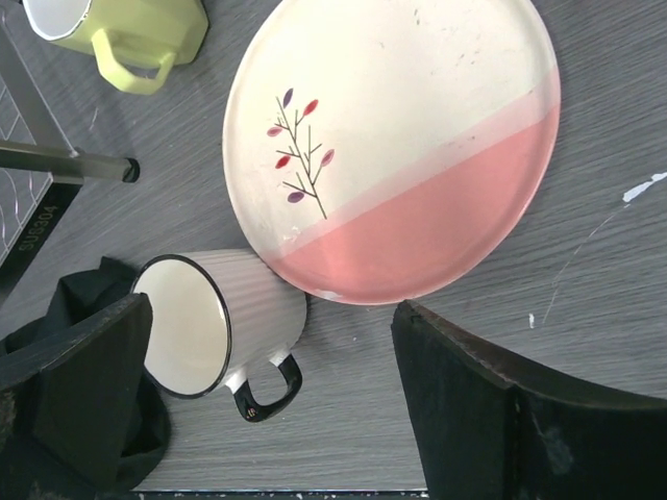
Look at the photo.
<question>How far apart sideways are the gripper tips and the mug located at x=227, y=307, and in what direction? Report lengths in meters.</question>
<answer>left by 0.025</answer>
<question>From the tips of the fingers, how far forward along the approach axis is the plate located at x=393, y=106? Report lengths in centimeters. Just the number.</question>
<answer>15.1</answer>
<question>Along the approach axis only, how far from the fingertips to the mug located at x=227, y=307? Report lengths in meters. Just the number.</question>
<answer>0.057</answer>
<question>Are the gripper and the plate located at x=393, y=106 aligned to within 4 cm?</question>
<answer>No.</answer>
